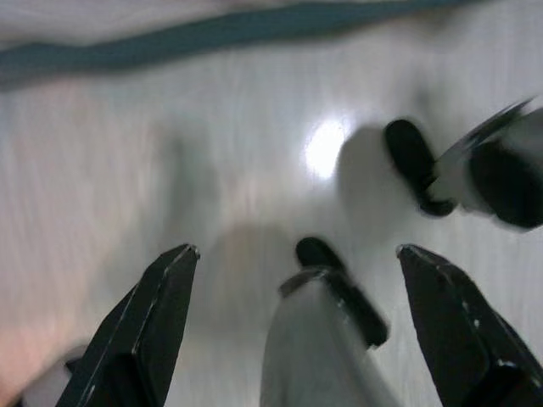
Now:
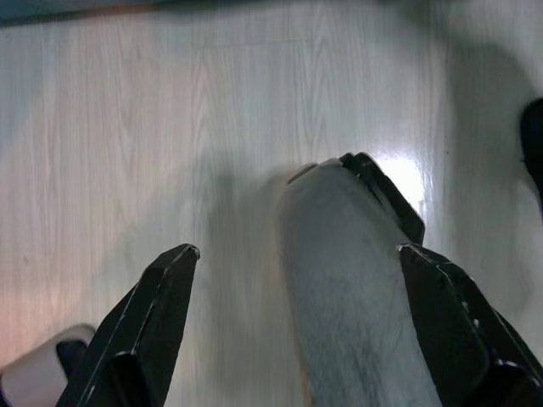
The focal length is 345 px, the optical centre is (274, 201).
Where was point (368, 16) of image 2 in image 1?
[272, 62]
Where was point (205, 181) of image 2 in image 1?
[162, 213]
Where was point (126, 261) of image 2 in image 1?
[108, 286]
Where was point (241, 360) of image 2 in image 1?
[216, 345]
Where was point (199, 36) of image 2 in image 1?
[135, 92]
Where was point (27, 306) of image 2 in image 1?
[29, 337]
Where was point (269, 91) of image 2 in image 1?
[202, 132]
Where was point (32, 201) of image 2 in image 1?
[14, 250]
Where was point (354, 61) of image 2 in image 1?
[266, 101]
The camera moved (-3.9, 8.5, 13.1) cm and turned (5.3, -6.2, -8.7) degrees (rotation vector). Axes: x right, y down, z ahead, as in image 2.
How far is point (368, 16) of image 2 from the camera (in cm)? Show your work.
Same point in image 1: (272, 62)
Lens distortion: small
Corrected for the turn = (272, 62) rotated by (-5.3, 6.2, 8.7) degrees = (327, 101)
Parallax in y = 101 - 16 = 85 px
Pixels from centre = 101 - 201 = -100 px
Depth = (focal length * move down - pixels from centre * move ahead) / parallax = (345 * 8.5 - (-100) * 13.1) / 85 = (2932.5 - (-1310)) / 85 = 4242.5 / 85 = 49.9 cm
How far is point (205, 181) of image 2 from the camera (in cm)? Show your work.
Same point in image 1: (162, 213)
Lens distortion: small
Corrected for the turn = (162, 213) rotated by (-5.3, 6.2, 8.7) degrees = (199, 230)
Parallax in y = 230 - 181 = 49 px
Pixels from centre = 230 - 201 = 29 px
Depth = (focal length * move down - pixels from centre * move ahead) / parallax = (345 * 8.5 - 29 * 13.1) / 49 = (2932.5 - 379.9) / 49 = 2552.6 / 49 = 52.1 cm
